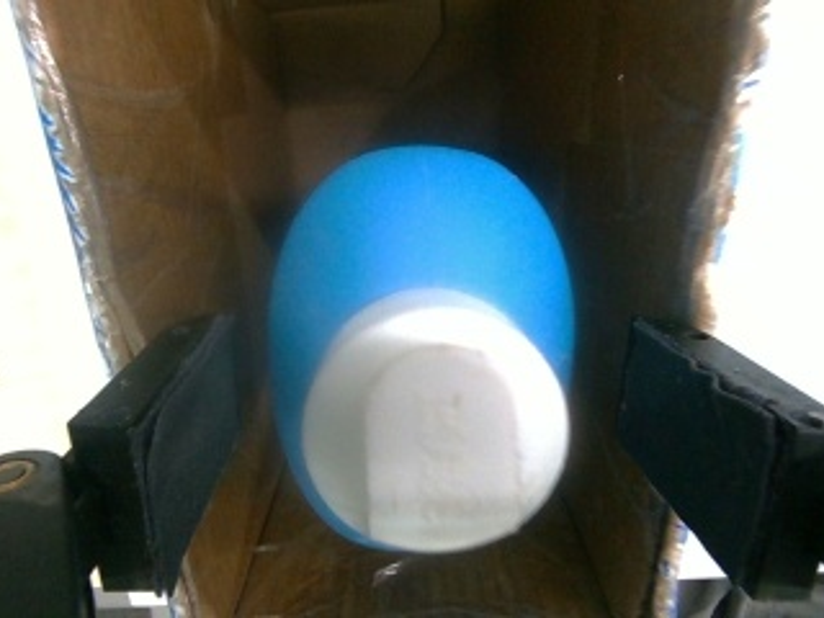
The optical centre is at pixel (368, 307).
Query: Relative to the camera, where is the bottle? Axes are x right, y down, z forward; units are centimetres.
Result: (0.6, 0.1, 6.7)
